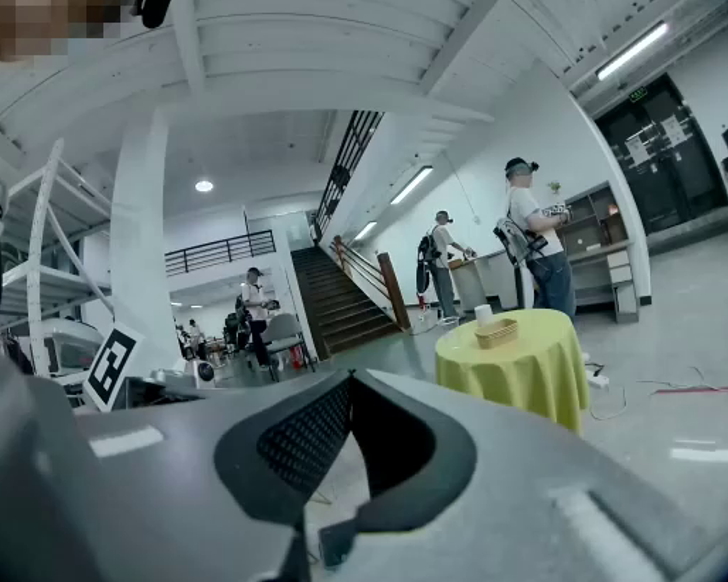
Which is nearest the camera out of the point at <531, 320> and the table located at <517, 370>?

The table located at <517, 370>

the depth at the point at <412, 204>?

4.08 meters

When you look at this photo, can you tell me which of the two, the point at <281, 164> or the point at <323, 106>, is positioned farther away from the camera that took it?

The point at <281, 164>

